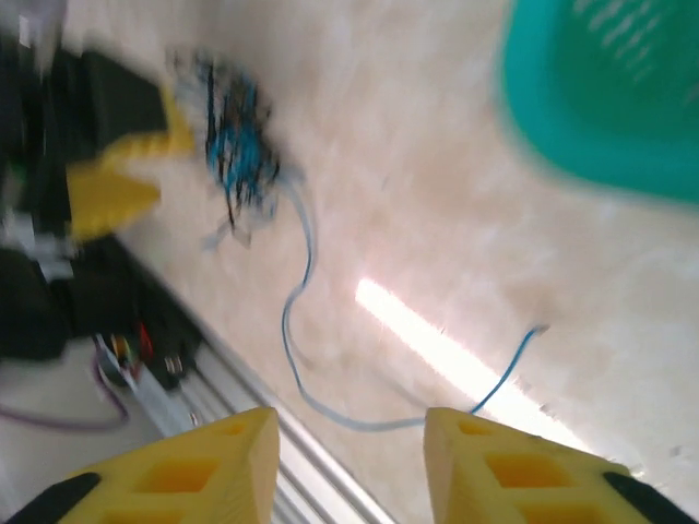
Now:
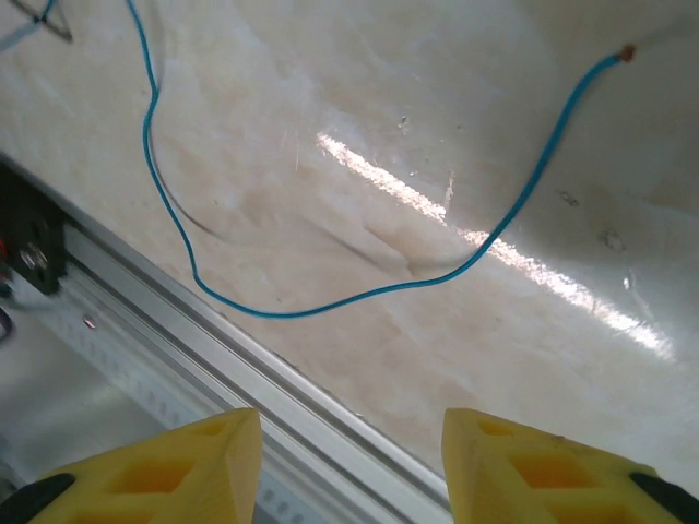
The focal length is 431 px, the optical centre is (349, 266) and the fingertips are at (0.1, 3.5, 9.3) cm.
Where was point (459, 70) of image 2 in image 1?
[472, 313]
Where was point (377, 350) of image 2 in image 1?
[409, 464]
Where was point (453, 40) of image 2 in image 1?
[471, 297]
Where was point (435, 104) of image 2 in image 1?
[459, 327]
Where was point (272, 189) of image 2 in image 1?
[360, 352]
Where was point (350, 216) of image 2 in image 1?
[405, 375]
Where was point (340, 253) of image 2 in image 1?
[395, 396]
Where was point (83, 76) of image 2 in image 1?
[255, 267]
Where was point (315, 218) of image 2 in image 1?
[383, 373]
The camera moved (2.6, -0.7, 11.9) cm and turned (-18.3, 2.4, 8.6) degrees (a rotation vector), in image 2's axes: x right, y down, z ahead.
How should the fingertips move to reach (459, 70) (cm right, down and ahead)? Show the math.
Match in image 1: (472, 313)
Lens distortion: small
Corrected for the turn = (472, 313) rotated by (18.3, -2.4, -8.6) degrees = (450, 156)
Parallax in y = 156 - 70 = 86 px
Pixels from centre = 156 - 266 = -110 px
Depth = (focal length · move down - pixels from centre · move ahead) / parallax = (431 · (-0.7) - (-110) · 11.9) / 86 = (-301.7 - (-1309)) / 86 = 1007.3 / 86 = 11.7 cm
Right of the camera = (x - centre x) · depth / focal length = (459 - 349) · 11.7 / 431 = 3.0 cm
Down from the camera = (y - centre y) · depth / focal length = (70 - 266) · 11.7 / 431 = -5.3 cm
From the fingertips = (right, down, depth) - fingertips = (3.0, -5.3, 11.7) - (0.1, 3.5, 9.3) = (2.9, -8.8, 2.4) cm
Would the fingertips close on that exact spot? no
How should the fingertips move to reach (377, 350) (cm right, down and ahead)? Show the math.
Match in image 1: (409, 464)
Lens distortion: small
Corrected for the turn = (409, 464) rotated by (18.3, -2.4, -8.6) degrees = (403, 305)
Parallax in y = 305 - 350 = -45 px
Pixels from centre = 305 - 266 = 39 px
Depth = (focal length · move down - pixels from centre · move ahead) / parallax = (431 · (-0.7) - 39 · 11.9) / (-45) = (-301.7 - 464.1) / (-45) = -765.8 / (-45) = 17.0 cm
Right of the camera = (x - centre x) · depth / focal length = (377 - 349) · 17.0 / 431 = 1.1 cm
Down from the camera = (y - centre y) · depth / focal length = (350 - 266) · 17.0 / 431 = 3.3 cm
From the fingertips = (right, down, depth) - fingertips = (1.1, 3.3, 17.0) - (0.1, 3.5, 9.3) = (1.0, -0.2, 7.7) cm
Would the fingertips close on that exact spot? no
